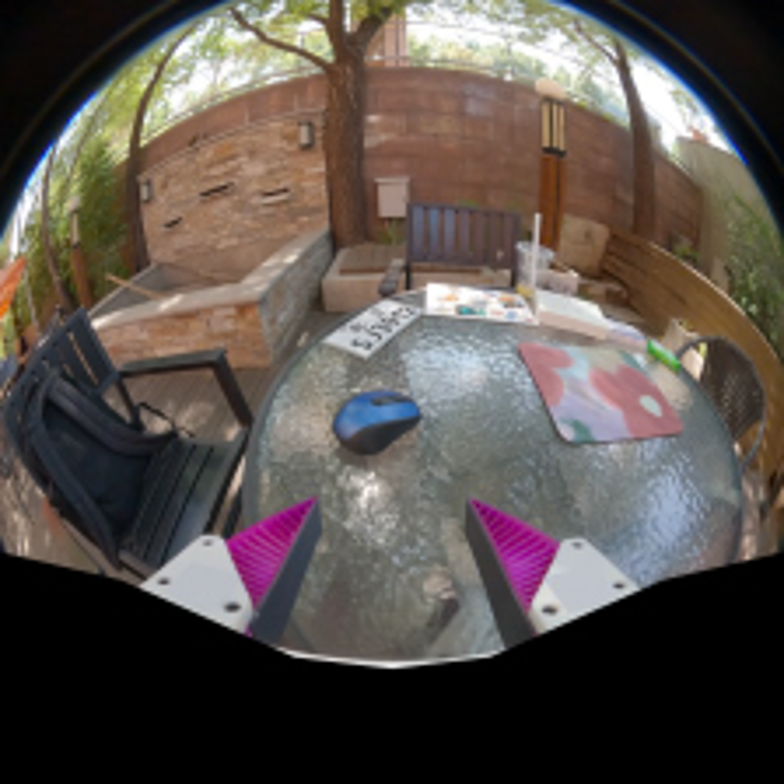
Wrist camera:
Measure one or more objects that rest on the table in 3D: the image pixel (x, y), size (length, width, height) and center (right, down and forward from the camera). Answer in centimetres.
1. blue computer mouse: [369, 421], [8.1, 5.0, 3.4], [-1.5, 3.1, 30.3] cm

